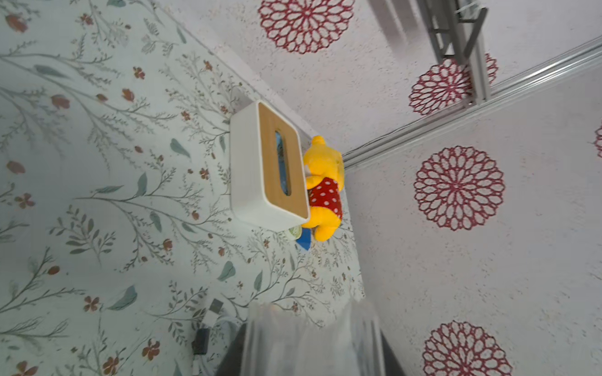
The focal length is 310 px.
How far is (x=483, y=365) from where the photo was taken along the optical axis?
2.124 feet

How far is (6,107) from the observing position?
0.254 meters

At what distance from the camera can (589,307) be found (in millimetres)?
573

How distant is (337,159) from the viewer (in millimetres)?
647

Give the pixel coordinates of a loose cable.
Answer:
[210,319]

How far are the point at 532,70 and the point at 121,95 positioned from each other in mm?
847

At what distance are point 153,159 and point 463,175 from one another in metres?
0.708

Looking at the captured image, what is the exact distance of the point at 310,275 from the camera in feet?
1.848

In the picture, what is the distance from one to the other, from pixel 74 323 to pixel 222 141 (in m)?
0.274

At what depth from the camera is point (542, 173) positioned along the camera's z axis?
0.663 m

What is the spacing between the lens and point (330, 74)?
64.8 centimetres

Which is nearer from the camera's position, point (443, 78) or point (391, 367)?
point (391, 367)

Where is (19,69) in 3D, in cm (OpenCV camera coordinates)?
(-24.2, -9.7, 26.9)

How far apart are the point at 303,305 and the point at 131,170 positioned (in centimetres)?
32.8

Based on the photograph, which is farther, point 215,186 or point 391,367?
point 215,186

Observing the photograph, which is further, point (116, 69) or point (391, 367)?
point (116, 69)

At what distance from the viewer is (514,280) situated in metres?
0.651

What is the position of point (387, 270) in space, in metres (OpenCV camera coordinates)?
(0.228, 0.200, 0.813)
